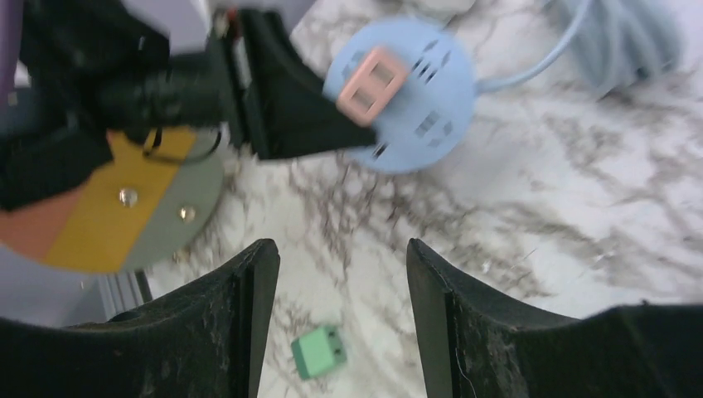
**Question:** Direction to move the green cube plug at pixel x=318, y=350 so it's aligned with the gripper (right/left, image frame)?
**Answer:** Right.

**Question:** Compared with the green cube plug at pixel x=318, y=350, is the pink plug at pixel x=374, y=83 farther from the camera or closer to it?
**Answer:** Closer.

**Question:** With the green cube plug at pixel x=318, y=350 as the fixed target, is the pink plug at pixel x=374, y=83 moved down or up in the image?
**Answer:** Down.

